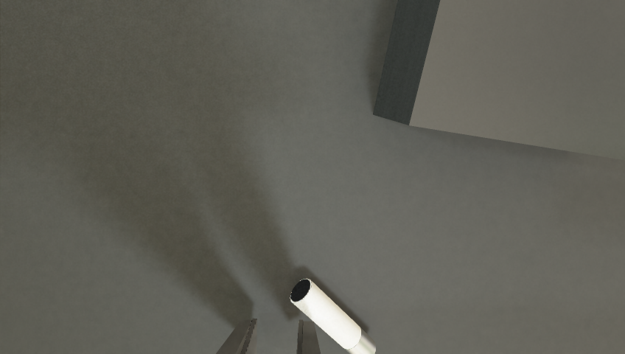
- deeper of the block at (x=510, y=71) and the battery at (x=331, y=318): The battery
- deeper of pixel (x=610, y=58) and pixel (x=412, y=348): Pixel (x=412, y=348)
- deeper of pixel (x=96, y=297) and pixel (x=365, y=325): Pixel (x=365, y=325)
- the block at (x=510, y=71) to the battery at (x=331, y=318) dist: 10.0cm
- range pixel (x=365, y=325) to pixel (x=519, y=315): 8.0cm
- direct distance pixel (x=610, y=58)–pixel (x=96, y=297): 17.9cm
